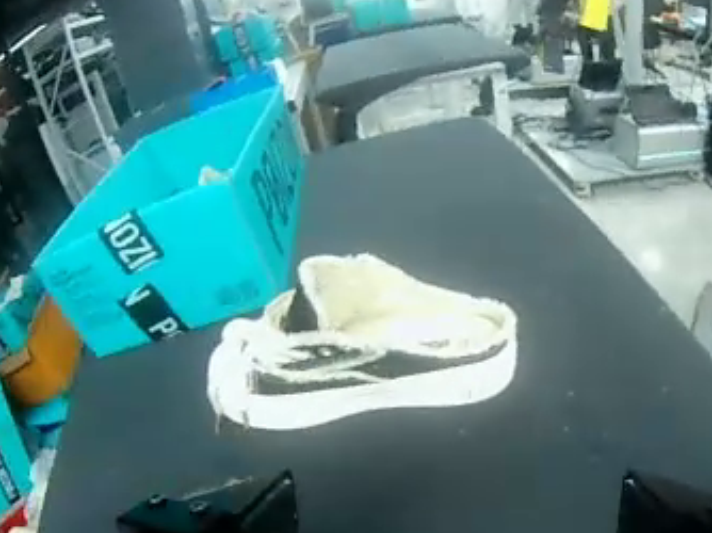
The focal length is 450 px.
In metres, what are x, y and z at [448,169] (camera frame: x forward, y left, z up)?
(0.663, -0.136, 0.149)

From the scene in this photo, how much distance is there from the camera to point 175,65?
58.44 inches

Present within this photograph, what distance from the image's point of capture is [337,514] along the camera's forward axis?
28.6 cm

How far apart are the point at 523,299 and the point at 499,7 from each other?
156.39 inches

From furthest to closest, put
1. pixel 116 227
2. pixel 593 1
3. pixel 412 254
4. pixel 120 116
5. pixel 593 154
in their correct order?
pixel 120 116, pixel 593 154, pixel 412 254, pixel 116 227, pixel 593 1

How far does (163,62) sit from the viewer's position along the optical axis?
1473mm

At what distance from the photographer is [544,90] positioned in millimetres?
2756

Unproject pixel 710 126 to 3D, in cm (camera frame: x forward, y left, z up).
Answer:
(159.0, -163.0, 74.5)

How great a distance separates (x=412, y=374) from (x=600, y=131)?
2.25 m

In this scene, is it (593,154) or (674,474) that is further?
(593,154)

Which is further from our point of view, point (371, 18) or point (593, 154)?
point (371, 18)

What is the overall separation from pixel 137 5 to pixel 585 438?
6.075ft

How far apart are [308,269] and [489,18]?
4082 mm

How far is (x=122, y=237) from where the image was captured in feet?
1.40

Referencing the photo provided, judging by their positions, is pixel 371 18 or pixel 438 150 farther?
pixel 371 18

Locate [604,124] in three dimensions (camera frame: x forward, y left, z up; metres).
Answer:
(2.024, -1.251, 0.787)

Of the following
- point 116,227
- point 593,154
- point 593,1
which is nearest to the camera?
point 593,1

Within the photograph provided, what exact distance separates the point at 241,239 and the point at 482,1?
401.7cm

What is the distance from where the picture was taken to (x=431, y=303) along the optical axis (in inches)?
13.90

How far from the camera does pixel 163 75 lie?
1499 millimetres

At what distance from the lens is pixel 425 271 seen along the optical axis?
47.6cm

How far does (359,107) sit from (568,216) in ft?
3.25

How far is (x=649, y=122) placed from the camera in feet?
5.43
